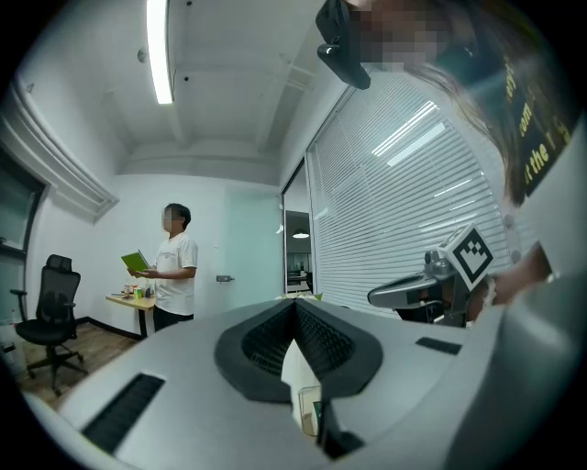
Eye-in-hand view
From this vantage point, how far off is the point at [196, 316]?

1.419 meters

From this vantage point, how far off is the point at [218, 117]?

1.813 meters

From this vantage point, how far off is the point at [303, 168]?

1.721 meters

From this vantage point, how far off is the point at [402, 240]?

0.518 meters

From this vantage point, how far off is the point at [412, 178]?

0.469 meters

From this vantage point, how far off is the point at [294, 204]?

2.530 meters

